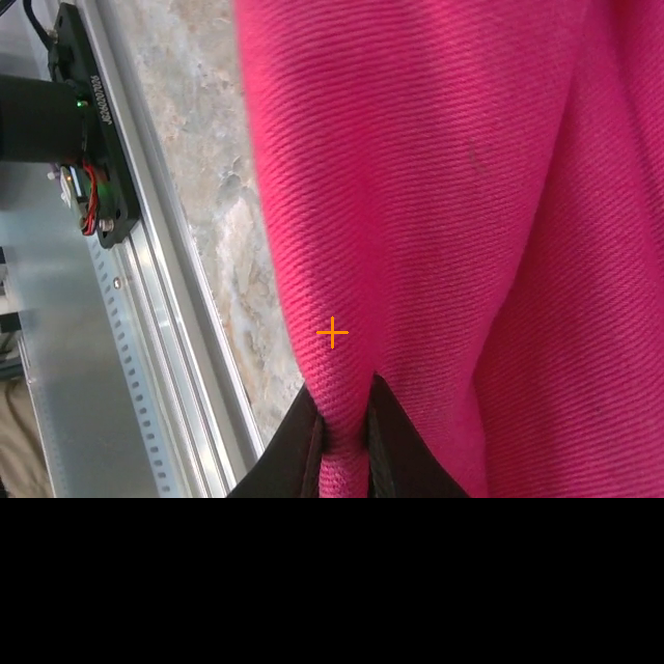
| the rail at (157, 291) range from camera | 298 mm. |
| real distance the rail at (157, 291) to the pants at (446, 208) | 264 mm. |
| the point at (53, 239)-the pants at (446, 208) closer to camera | The pants at (446, 208). |
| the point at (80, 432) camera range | 478 mm. |
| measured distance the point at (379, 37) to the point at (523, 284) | 75 mm. |
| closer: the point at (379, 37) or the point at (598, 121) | The point at (379, 37). |
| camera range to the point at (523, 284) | 112 mm. |
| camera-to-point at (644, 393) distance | 101 mm. |
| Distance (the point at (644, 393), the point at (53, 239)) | 539 mm. |
